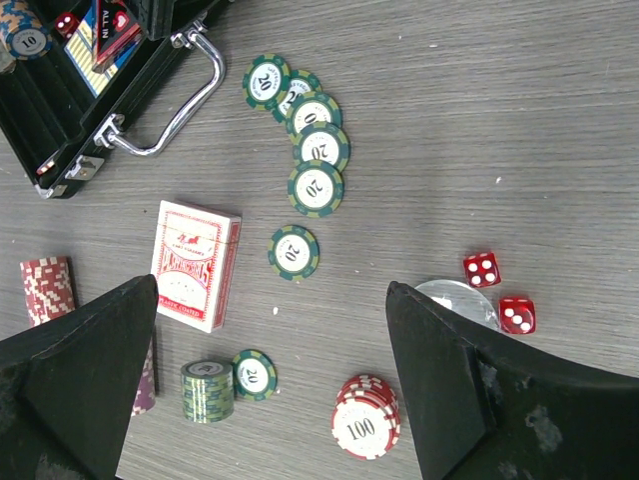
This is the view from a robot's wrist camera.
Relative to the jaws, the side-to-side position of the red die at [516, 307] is 137 mm right.
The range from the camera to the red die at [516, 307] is 241 mm.
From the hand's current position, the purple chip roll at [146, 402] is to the left.
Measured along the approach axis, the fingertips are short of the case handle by 223 mm.
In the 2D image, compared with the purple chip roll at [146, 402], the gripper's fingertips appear higher.
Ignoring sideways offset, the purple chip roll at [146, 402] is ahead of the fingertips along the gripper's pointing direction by 45 mm.
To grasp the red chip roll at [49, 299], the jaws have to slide left.
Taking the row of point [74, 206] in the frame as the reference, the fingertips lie below it.
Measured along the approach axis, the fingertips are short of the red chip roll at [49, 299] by 126 mm.
